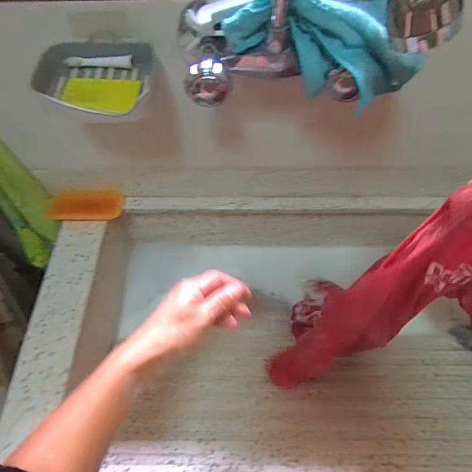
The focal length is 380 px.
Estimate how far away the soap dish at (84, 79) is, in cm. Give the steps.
Edges: (31, 78), (149, 80)
Physical span ≈ 13.5 cm
Apparent span = sqrt((149 - 31)^2 + (80 - 78)^2) = 118 px
Distance = focal length * physical span / apparent span = 380 * 13.5 / 118 = 43.5 cm
